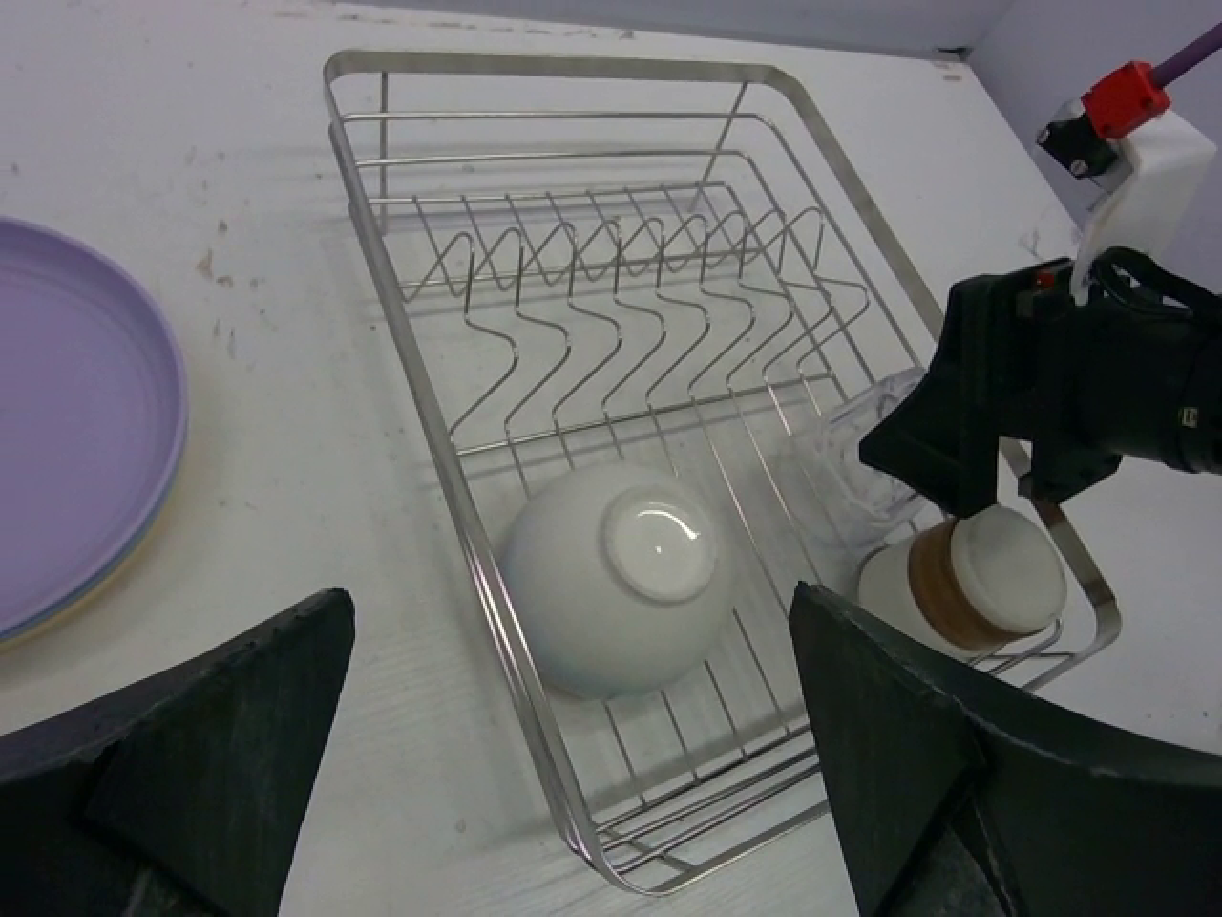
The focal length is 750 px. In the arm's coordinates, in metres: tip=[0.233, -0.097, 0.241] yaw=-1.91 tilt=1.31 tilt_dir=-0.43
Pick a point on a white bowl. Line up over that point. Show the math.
White bowl: pixel (617, 564)
Going straight down, the gripper lands at: (441, 725)
Gap right in the picture ≈ 0.057 m
Gap up in the picture ≈ 0.057 m
Picture right, in the arm's axes = (cos(yaw), sin(yaw)) = (cos(-1.91), sin(-1.91)) = (-0.333, -0.943)
Picture up, in the arm's axes = (-sin(yaw), cos(yaw)) = (0.943, -0.333)
Move = gap right × picture right + gap up × picture up = 0.057 × (-0.333, -0.943) + 0.057 × (0.943, -0.333) = (0.035, -0.073) m
Goal = tip + move = (0.233, -0.097) + (0.035, -0.073) = (0.268, -0.170) m
Distance to move = √(0.035² + (-0.073)²) = 0.081 m
Already lined up (within 0.02 m)? 0.081 ≥ 0.02, so no
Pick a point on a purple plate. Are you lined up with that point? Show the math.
Purple plate: pixel (90, 362)
Going straight down, the gripper lands at: (441, 725)
Gap right in the picture ≈ -0.176 m
Gap up in the picture ≈ 0.147 m
Picture right, in the arm's axes = (cos(yaw), sin(yaw)) = (cos(-1.91), sin(-1.91)) = (-0.333, -0.943)
Picture up, in the arm's axes = (-sin(yaw), cos(yaw)) = (0.943, -0.333)
Move = gap right × picture right + gap up × picture up = -0.176 × (-0.333, -0.943) + 0.147 × (0.943, -0.333) = (0.197, 0.117) m
Goal = tip + move = (0.233, -0.097) + (0.197, 0.117) = (0.430, 0.020) m
Distance to move = √(0.197² + 0.117²) = 0.229 m
Lined up (within 0.02 m)? 0.229 ≥ 0.02, so no
